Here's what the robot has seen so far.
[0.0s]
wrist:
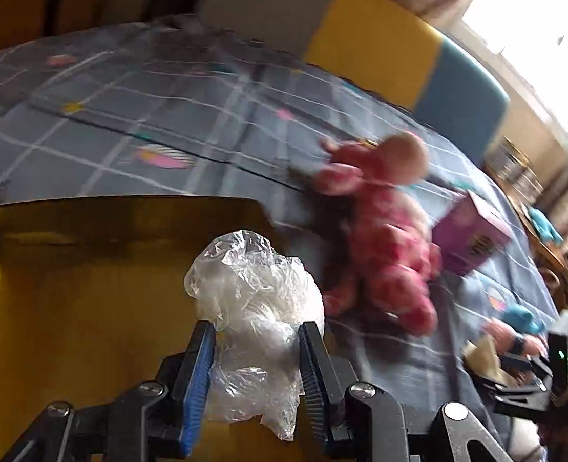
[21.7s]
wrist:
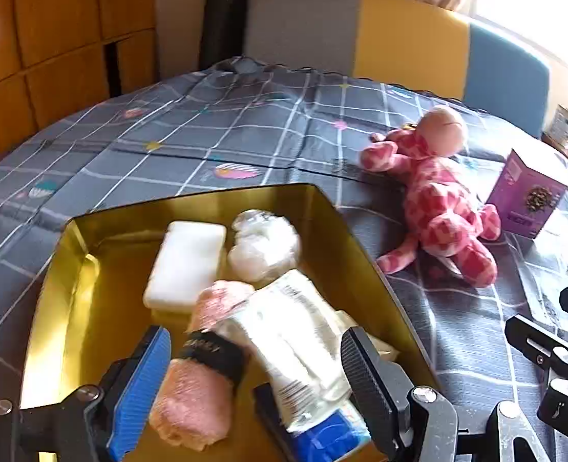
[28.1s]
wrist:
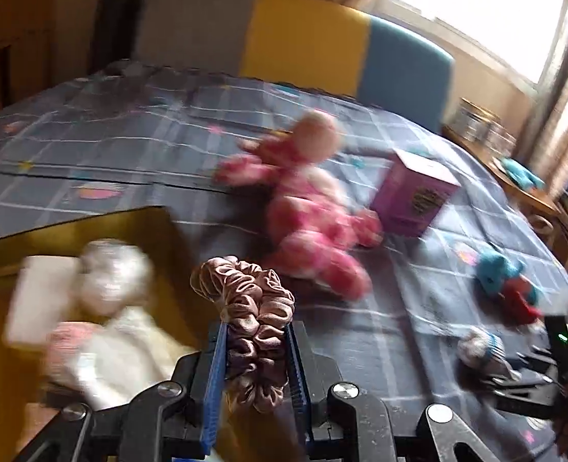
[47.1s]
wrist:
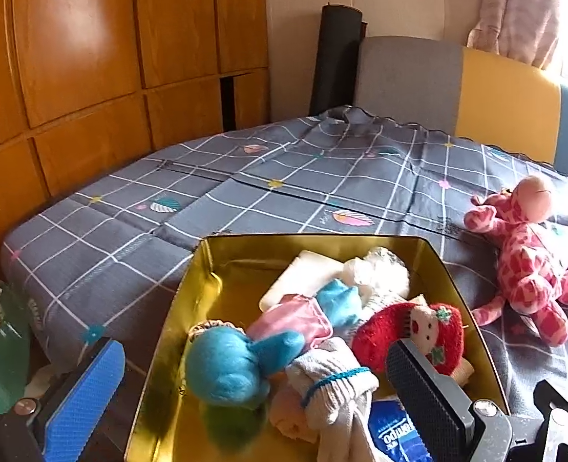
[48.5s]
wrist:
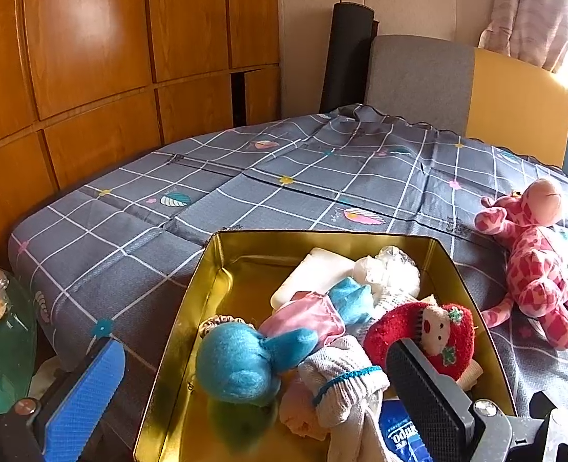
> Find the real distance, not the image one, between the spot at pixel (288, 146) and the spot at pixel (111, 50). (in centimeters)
55
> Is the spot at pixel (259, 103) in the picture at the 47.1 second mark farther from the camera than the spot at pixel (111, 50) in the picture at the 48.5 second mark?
yes
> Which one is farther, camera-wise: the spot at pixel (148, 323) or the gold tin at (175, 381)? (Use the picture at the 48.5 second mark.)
spot at pixel (148, 323)
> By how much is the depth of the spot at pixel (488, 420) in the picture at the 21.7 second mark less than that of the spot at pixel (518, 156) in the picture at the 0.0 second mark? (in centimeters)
106
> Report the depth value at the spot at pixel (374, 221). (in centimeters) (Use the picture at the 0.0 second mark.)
32
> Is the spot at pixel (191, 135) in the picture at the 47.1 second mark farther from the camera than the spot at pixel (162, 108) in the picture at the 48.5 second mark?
yes
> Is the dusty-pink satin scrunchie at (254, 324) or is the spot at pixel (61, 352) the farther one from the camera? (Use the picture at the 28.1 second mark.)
spot at pixel (61, 352)
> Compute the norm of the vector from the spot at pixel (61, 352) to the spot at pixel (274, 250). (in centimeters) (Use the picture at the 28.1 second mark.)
26
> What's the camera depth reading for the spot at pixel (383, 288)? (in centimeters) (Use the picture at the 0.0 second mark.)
26
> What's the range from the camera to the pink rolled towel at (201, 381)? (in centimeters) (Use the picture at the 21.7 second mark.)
18
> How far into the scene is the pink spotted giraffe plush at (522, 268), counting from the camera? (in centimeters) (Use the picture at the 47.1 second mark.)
28
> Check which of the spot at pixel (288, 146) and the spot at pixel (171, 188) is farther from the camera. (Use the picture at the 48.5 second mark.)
spot at pixel (288, 146)
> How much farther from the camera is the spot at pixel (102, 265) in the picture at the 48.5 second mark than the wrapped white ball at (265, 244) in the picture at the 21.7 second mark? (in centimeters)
11
